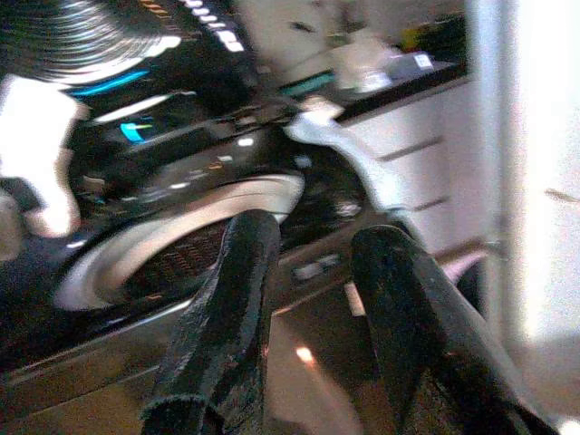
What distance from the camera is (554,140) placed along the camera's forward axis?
0.756 ft

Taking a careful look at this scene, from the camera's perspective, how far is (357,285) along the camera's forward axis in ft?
0.321

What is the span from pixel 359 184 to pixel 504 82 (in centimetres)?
15.7

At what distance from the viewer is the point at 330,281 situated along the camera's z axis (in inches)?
13.49

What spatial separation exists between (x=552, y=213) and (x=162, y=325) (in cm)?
35.1

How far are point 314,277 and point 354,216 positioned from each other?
0.232 feet

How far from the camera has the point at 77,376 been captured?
0.347m

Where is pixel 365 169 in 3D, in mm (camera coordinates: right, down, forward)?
(75, -43, 365)

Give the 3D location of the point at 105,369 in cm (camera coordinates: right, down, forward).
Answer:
(-17.7, 14.9, 35.0)

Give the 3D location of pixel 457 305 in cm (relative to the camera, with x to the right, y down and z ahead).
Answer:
(3.0, 1.6, 6.5)

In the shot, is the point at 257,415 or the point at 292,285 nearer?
the point at 257,415

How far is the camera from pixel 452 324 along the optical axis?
61 mm

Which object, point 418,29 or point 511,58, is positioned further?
point 418,29

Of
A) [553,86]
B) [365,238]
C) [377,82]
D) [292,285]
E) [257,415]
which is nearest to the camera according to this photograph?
[257,415]

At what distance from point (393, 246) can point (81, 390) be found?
38.0cm

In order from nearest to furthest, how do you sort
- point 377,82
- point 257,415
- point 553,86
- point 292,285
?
point 257,415, point 553,86, point 292,285, point 377,82

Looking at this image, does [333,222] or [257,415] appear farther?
[333,222]

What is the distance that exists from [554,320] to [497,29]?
23.0 centimetres

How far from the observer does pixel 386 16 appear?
3.731ft

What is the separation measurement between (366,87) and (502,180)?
727 mm

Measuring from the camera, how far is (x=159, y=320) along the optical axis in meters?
0.373

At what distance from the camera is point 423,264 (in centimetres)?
7.6

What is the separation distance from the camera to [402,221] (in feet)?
1.093
